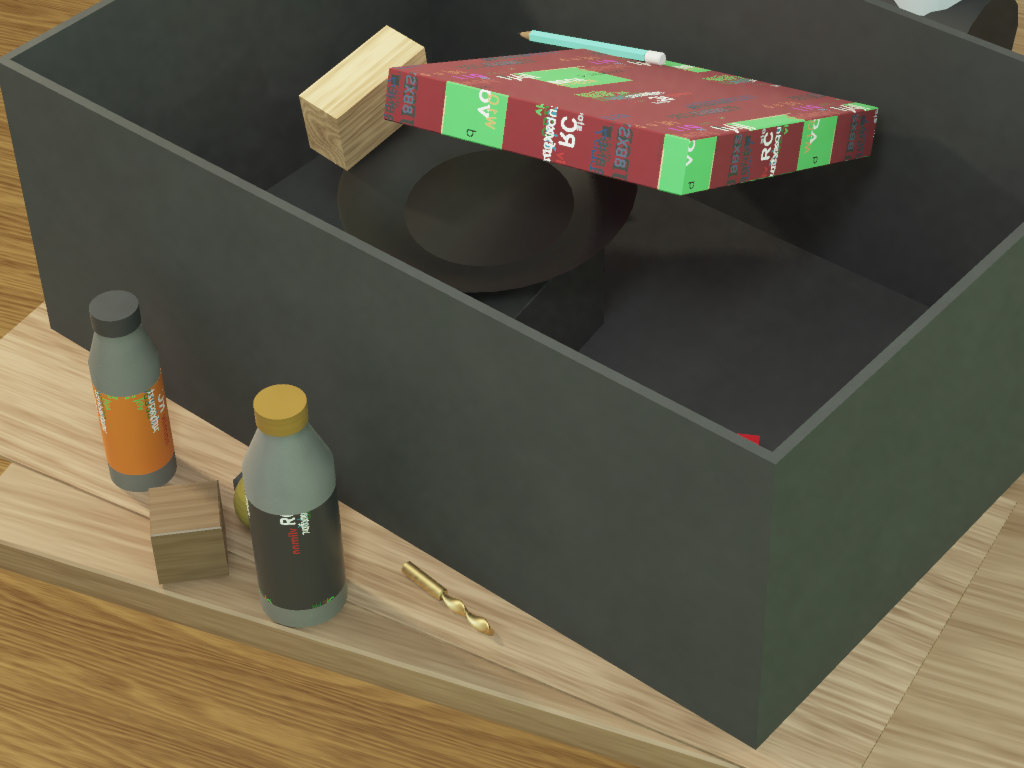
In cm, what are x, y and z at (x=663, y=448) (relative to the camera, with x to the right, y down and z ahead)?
(7.9, 3.4, 118.2)

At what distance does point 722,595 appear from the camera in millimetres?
1216

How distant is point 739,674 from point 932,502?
17.4 centimetres

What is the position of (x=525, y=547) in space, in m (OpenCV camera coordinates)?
(0.008, 0.095, 1.319)

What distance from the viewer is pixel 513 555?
133.2 centimetres

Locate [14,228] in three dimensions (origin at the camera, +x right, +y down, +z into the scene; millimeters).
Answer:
(-617, -193, 2800)

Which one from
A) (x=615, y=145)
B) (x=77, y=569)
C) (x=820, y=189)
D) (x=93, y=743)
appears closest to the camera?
(x=615, y=145)

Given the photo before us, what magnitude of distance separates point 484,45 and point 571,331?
0.32 meters

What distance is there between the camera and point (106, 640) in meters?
2.27

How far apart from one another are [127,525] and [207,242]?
0.19m

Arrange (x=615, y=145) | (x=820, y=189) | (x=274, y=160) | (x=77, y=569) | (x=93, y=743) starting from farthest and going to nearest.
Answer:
(x=93, y=743) > (x=274, y=160) > (x=820, y=189) > (x=77, y=569) > (x=615, y=145)

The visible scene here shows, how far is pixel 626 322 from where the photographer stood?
1.56m

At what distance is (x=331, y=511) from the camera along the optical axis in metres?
1.31

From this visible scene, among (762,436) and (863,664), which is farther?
(762,436)

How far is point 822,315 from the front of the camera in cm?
155.6

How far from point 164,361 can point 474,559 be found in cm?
27.0

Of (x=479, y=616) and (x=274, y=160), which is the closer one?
(x=479, y=616)

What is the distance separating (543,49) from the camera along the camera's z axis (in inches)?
66.30

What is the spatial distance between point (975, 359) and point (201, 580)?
0.48 meters

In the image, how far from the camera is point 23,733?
2.18 metres

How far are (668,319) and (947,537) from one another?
277 millimetres

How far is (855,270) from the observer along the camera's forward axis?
62.57 inches
